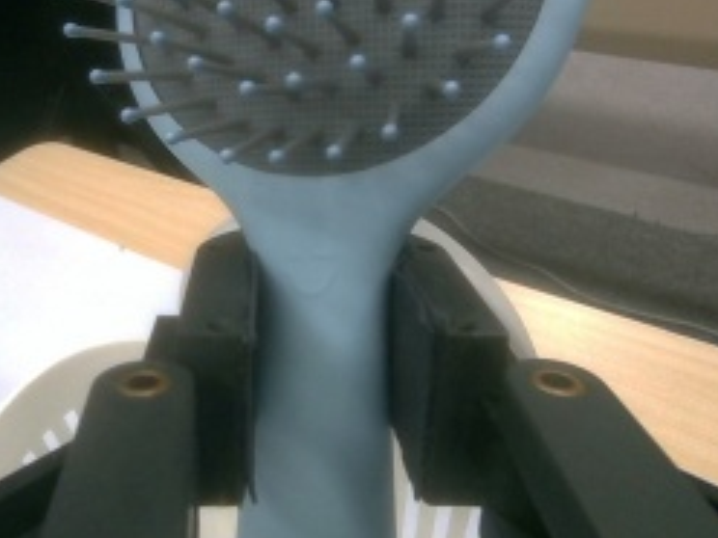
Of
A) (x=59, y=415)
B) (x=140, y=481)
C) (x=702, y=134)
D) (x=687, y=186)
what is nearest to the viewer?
(x=140, y=481)

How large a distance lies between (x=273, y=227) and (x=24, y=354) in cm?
27.1

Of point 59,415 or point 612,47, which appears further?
point 612,47

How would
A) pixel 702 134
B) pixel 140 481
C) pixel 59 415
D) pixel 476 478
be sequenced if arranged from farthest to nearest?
pixel 702 134 > pixel 59 415 > pixel 476 478 > pixel 140 481

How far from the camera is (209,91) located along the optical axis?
0.278ft

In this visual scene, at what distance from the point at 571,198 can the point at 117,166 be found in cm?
135.2

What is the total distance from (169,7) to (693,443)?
305mm

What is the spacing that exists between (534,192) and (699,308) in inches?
17.06

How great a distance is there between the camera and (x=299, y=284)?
90 mm

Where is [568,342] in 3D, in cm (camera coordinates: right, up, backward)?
(10.6, -3.8, -34.8)

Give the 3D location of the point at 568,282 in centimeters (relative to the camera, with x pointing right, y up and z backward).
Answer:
(47.9, -2.8, -156.3)

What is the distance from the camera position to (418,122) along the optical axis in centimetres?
8.6

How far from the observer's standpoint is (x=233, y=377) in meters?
0.075

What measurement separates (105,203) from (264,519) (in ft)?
1.249

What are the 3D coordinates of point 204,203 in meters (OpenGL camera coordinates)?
(-0.108, 0.045, -0.427)

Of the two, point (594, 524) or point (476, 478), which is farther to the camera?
point (476, 478)

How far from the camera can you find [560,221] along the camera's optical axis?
5.267 feet

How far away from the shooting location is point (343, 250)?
9.0cm

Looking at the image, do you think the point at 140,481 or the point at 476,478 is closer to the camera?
the point at 140,481

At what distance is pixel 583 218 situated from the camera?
5.211 ft

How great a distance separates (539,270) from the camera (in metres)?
1.591

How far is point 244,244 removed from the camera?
10.0 cm

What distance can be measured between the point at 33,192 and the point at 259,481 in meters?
0.419
